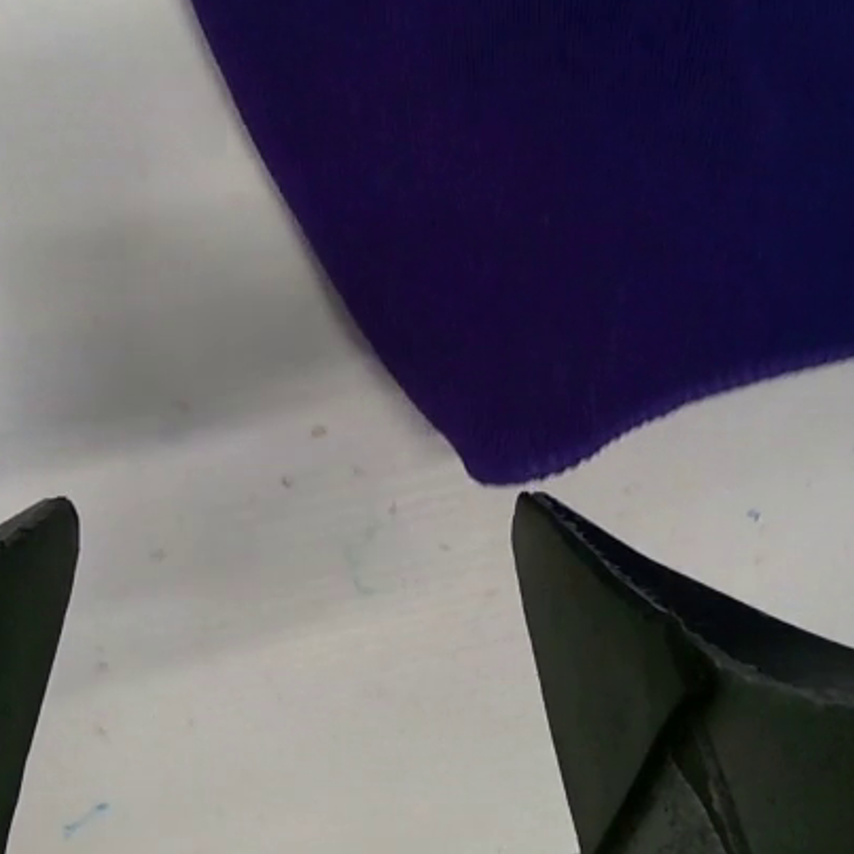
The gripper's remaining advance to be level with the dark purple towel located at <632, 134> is 8.8 centimetres.
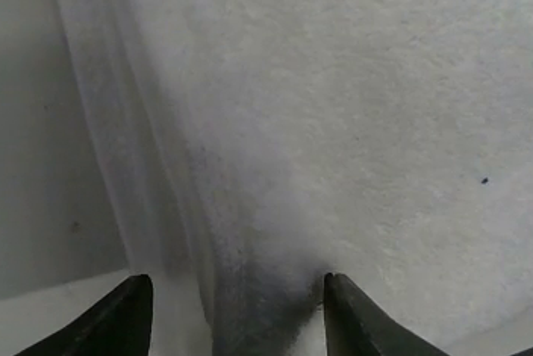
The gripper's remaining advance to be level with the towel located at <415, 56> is 2.7 centimetres.
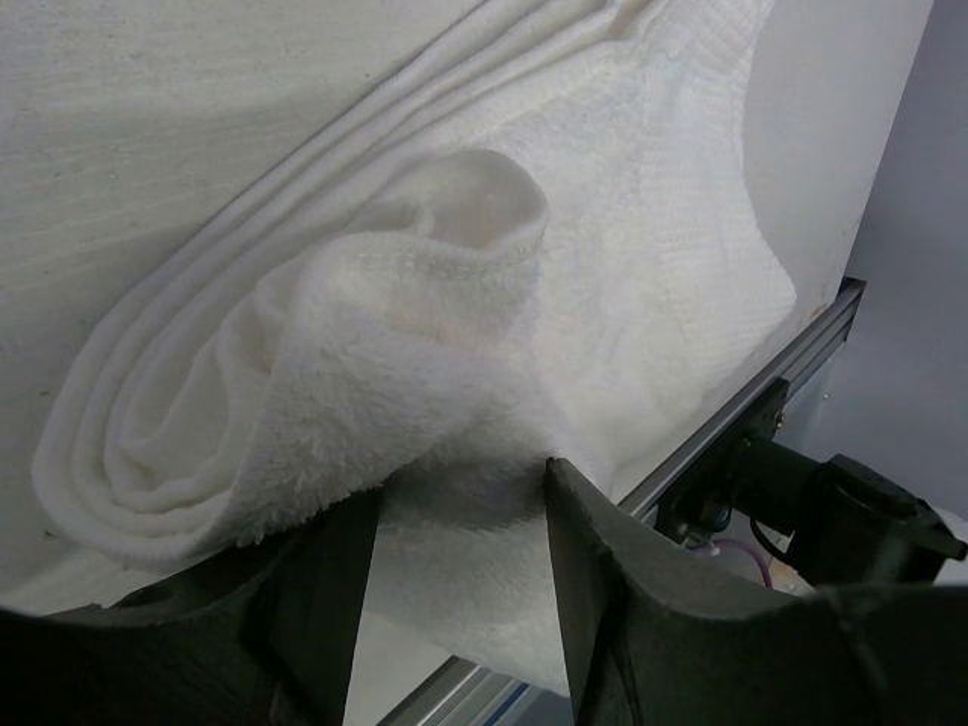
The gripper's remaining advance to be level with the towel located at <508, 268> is 1.6 centimetres.
